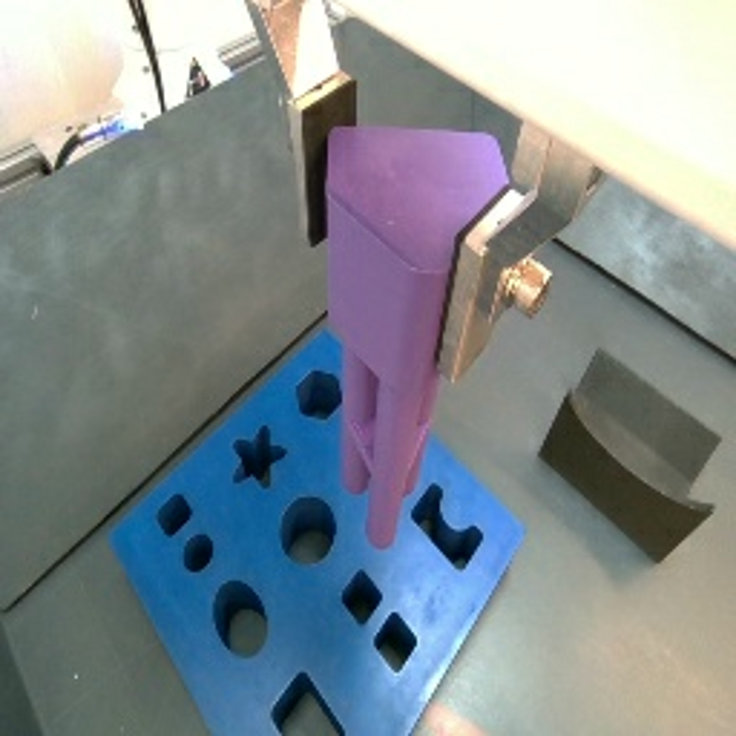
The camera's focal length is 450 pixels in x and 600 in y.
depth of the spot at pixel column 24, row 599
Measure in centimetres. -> 36.4
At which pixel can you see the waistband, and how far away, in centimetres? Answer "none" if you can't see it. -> none
